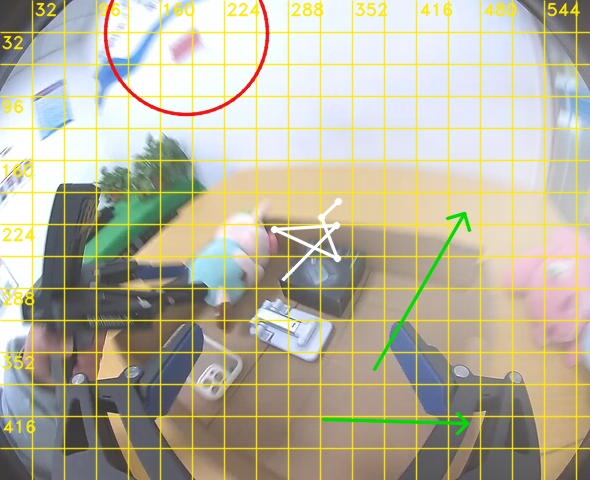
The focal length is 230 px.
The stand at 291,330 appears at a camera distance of 28 cm.
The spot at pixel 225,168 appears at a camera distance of 106 cm.
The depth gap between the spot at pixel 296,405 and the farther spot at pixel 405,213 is 25 cm.
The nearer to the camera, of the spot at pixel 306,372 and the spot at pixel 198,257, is the spot at pixel 306,372.
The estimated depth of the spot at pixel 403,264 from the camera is 32 cm.
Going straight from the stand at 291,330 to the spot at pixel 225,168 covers 102 cm.
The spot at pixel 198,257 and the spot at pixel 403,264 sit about 32 cm from each other.
